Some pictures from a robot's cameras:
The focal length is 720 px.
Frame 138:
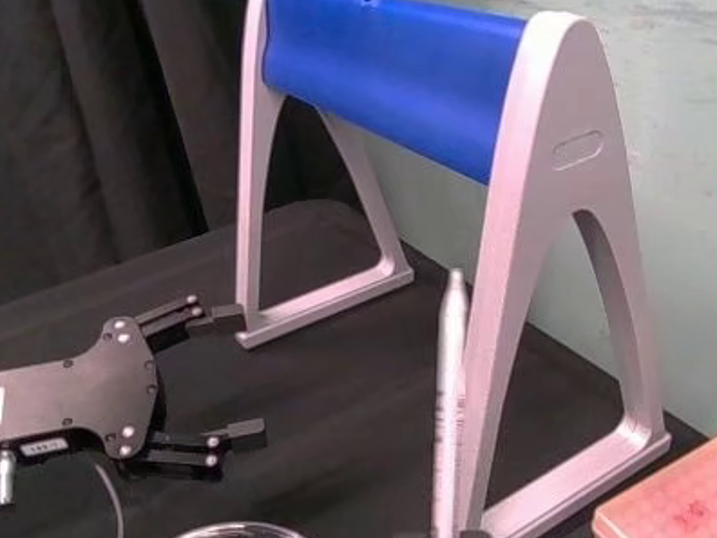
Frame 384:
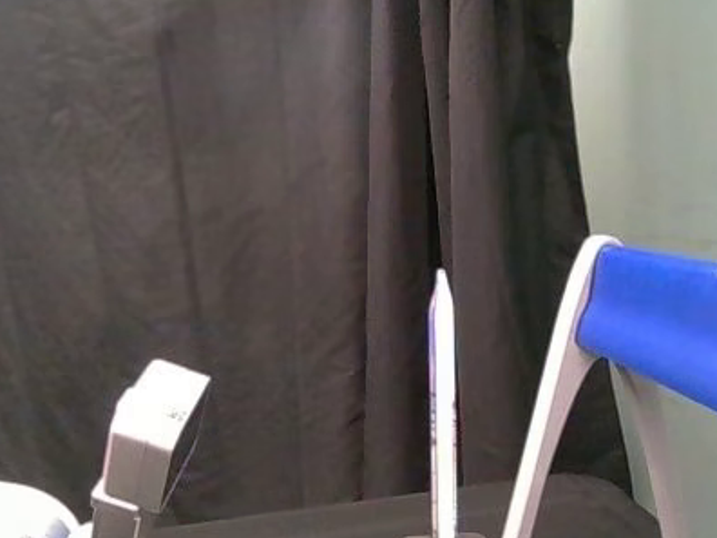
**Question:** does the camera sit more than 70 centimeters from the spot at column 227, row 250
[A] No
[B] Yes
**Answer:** B

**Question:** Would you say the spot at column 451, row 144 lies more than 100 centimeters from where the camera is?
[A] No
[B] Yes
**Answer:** A

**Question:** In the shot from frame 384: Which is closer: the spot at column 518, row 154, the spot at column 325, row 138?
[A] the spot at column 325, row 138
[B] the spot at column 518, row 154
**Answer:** B

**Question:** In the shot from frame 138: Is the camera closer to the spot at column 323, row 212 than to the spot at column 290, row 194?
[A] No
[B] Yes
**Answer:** B

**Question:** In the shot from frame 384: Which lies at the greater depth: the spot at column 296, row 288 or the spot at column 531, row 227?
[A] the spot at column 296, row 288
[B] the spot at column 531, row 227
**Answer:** A

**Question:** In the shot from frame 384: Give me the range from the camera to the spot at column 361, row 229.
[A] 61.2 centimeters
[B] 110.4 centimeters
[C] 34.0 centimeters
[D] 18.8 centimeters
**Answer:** B

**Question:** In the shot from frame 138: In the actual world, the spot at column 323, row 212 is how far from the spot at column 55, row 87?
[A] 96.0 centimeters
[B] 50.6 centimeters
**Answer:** B

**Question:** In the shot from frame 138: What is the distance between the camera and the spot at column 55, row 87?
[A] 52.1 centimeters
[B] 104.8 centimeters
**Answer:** B

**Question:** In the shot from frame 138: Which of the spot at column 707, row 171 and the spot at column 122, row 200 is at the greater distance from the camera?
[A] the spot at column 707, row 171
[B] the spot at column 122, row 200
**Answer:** B

